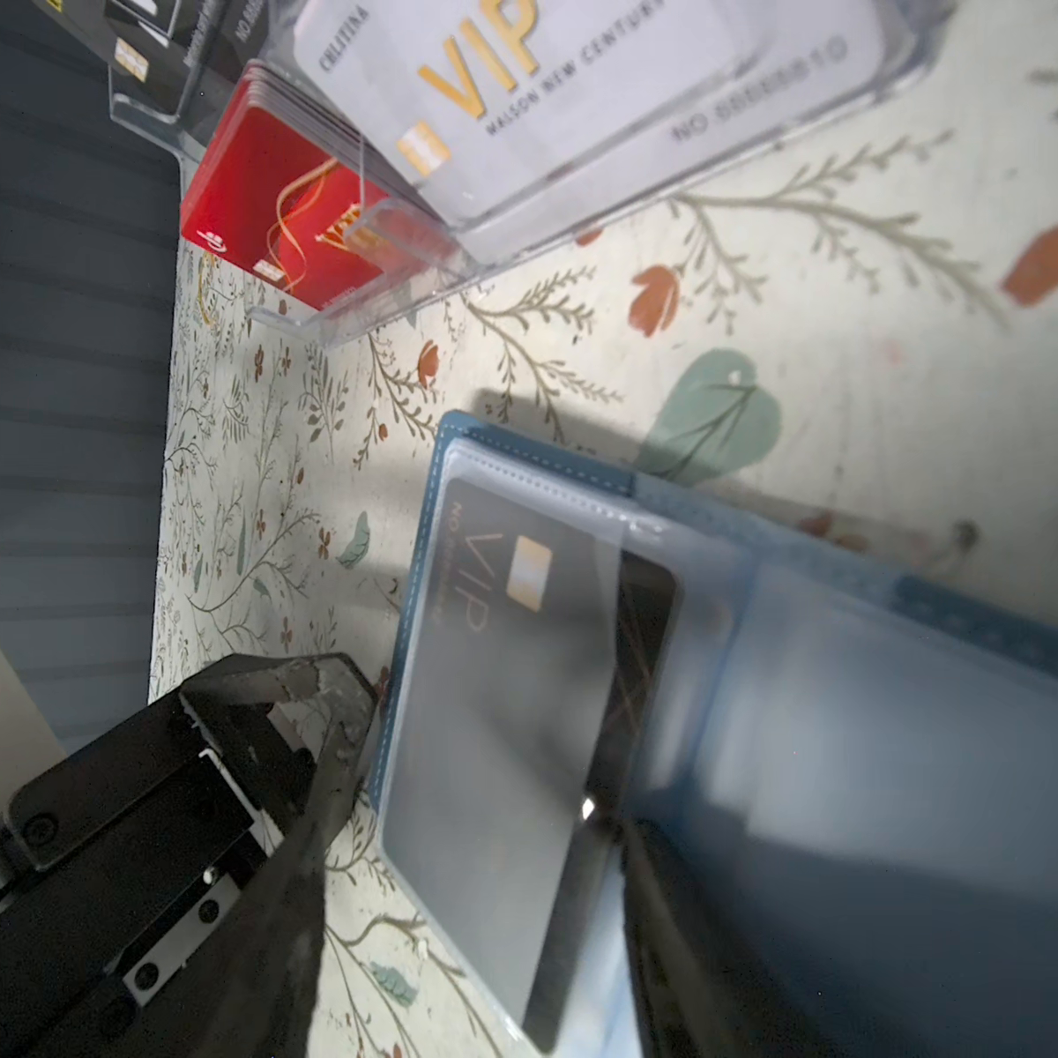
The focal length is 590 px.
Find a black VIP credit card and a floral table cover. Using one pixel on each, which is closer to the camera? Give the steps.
Black VIP credit card: pixel (523, 707), depth ≈ 10.6 cm
Floral table cover: pixel (981, 332), depth ≈ 6.8 cm
Comparison: 6.8 < 10.6
Closer to the camera: floral table cover
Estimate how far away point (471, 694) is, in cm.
11.7
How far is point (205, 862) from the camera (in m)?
0.18
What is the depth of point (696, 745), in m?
0.08
